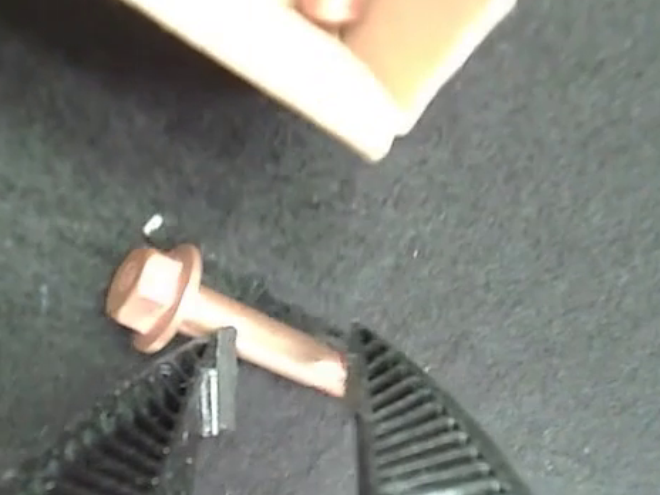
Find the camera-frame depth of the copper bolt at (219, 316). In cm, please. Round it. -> Approx. 13 centimeters.
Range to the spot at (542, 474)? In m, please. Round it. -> Approx. 0.18 meters.
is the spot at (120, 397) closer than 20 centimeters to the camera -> Yes.
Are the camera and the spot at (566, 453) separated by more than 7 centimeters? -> Yes.
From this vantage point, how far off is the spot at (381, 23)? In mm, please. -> Approx. 108 millimeters.
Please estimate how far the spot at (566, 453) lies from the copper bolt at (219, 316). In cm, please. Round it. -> Approx. 11 centimeters.
